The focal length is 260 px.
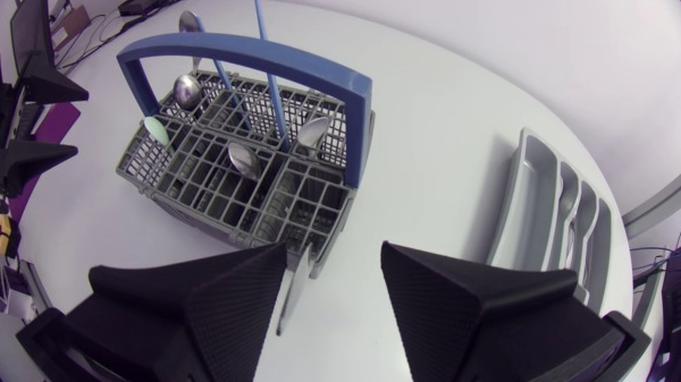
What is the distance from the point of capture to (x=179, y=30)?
0.204 metres

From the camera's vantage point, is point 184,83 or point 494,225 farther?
point 494,225

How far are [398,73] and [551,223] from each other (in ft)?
1.209

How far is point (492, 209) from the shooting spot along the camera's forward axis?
331 millimetres

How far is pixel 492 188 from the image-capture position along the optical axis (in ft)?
1.136

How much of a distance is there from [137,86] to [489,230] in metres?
0.444

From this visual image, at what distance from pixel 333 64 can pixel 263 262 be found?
97 millimetres

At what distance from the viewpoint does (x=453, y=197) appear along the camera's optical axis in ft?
1.095

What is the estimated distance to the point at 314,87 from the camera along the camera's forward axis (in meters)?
0.120

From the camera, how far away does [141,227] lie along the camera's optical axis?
27.2 cm

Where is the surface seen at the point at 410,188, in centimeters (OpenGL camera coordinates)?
(9.2, 0.3, -33.4)

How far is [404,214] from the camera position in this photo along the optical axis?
31.7 cm

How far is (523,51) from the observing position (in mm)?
419

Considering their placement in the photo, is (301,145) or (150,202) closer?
(301,145)

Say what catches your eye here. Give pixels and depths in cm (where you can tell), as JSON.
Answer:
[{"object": "upright utensil handle", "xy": [291, 294]}, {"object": "cutlery basket", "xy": [211, 184], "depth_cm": 18.5}]

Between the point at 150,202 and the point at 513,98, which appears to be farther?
the point at 513,98

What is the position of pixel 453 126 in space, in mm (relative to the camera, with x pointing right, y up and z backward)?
(189, 107, -394)

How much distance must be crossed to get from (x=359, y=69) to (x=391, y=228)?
0.971 ft
